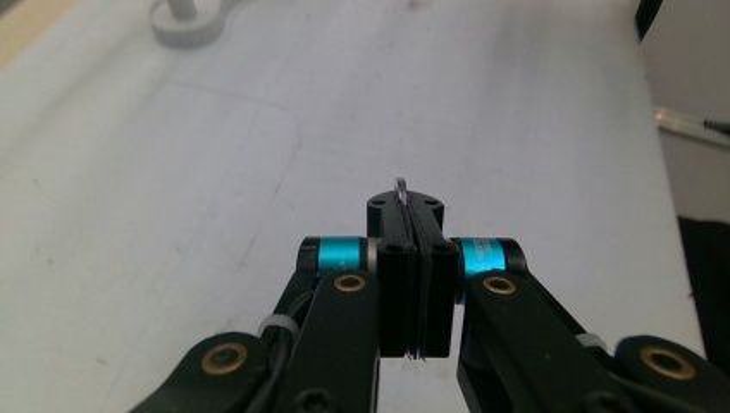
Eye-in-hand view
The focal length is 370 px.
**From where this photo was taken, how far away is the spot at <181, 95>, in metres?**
about 0.279 metres

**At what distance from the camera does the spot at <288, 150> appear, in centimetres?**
about 25.9 centimetres

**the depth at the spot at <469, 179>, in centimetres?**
about 25.6 centimetres

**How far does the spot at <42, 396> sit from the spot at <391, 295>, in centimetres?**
about 19.8 centimetres

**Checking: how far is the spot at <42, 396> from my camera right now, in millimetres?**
about 175 millimetres

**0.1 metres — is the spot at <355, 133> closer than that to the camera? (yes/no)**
no

